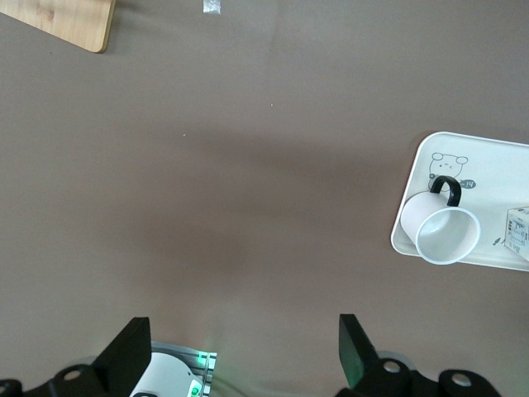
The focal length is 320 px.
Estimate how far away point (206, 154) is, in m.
0.518
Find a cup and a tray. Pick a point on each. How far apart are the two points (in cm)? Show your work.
Cup: pixel (443, 231), depth ≈ 54.1 cm
Tray: pixel (489, 167), depth ≈ 51.5 cm
Offset in the image plane ≈ 12.2 cm
Depth offset = 54.1 − 51.5 = 2.6 cm
Distance = √(offset in the image plane² + depth offset²) = √(12.2² + 2.6²) = 12.5 cm
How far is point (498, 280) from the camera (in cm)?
59.4
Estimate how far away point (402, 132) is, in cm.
49.9
